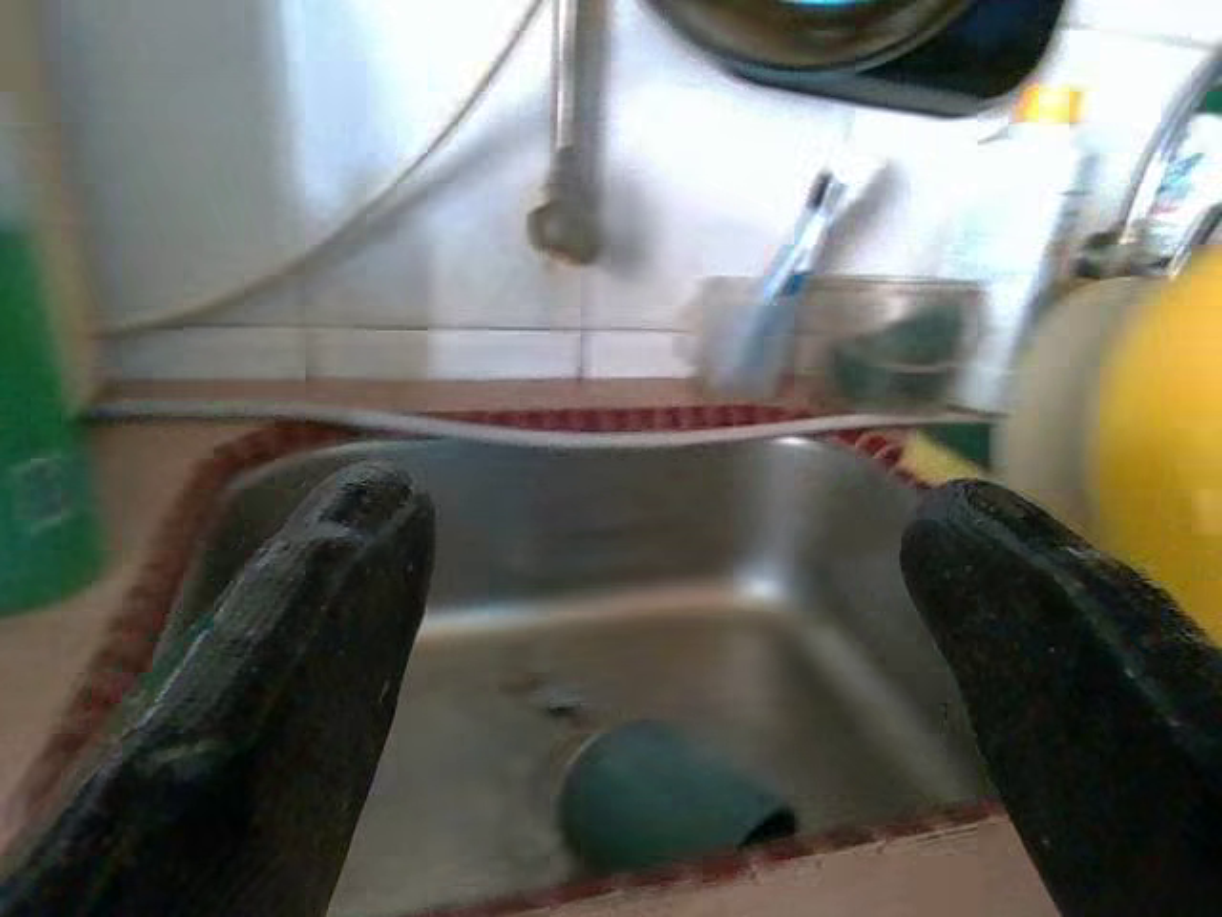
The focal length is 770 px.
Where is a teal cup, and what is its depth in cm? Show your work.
Pixel: (659, 801)
Edges: (558, 817), (742, 771)
Span in pixels = √((742 - 558)² + (817 - 771)²) = 190 px
Physical span ≈ 8.9 cm
Distance = focal length · physical span / span in pixels = 770 · 8.9 / 190 = 36.1 cm
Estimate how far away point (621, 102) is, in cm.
49.9
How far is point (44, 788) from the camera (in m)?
0.210
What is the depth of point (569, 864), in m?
0.358
